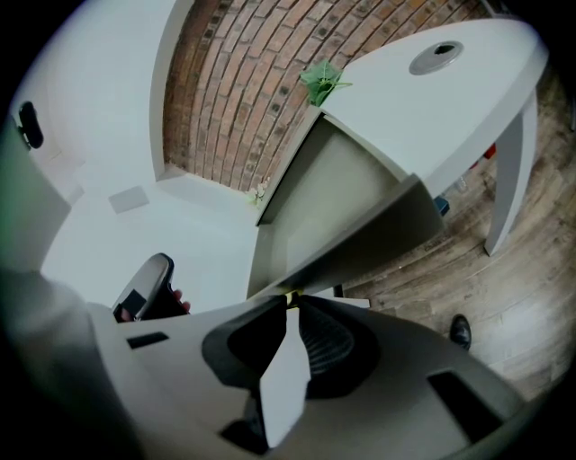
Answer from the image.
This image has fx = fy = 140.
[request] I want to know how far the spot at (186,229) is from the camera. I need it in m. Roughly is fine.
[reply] 0.67 metres
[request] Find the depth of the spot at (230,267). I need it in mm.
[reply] 697 millimetres
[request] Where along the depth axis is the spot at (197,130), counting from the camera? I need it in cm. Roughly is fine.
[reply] 51 centimetres
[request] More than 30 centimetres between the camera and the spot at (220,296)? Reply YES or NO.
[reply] YES
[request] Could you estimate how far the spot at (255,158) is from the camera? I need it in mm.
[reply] 637 millimetres
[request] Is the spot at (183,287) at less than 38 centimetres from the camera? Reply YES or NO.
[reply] NO
